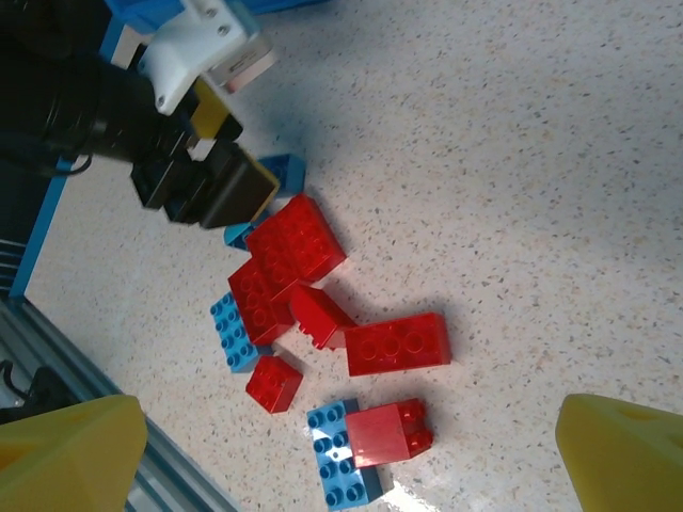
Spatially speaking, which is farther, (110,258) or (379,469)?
(110,258)

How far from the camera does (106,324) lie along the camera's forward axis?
0.477m

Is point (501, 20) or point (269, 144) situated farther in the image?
point (269, 144)

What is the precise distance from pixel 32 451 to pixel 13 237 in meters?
0.744

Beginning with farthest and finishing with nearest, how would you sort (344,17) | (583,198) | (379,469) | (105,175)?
(105,175)
(344,17)
(379,469)
(583,198)

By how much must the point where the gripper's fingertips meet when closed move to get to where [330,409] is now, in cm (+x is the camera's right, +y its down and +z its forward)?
(-1.0, 6.4, 18.3)

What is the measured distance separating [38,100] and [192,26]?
0.302 ft

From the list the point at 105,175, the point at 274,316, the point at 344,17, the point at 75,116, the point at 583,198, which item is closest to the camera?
the point at 75,116

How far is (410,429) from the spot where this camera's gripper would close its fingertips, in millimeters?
170

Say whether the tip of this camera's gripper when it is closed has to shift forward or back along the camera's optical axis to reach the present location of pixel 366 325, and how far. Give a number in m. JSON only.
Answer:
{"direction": "forward", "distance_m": 0.181}

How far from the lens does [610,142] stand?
0.240m

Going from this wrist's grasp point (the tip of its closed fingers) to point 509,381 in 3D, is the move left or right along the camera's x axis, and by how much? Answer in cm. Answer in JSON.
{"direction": "right", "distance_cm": 9.6}

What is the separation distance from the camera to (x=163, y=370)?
16.05 inches

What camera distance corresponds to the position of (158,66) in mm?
247

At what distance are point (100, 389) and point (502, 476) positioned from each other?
0.423 m

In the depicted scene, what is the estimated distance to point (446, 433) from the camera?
256mm

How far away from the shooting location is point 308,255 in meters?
0.316

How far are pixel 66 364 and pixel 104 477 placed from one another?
526 millimetres

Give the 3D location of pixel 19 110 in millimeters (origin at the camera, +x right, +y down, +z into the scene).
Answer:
(-159, -74, 204)

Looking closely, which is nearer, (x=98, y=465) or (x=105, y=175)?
(x=98, y=465)

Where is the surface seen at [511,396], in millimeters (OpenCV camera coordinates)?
(98, 79, 241)

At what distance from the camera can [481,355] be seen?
25.5 cm

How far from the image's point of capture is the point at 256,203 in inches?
11.64

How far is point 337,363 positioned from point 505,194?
164 millimetres

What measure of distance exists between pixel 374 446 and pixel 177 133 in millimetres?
220

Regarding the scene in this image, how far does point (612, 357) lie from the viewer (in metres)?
0.220

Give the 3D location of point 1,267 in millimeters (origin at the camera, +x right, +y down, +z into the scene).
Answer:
(-531, 11, 643)
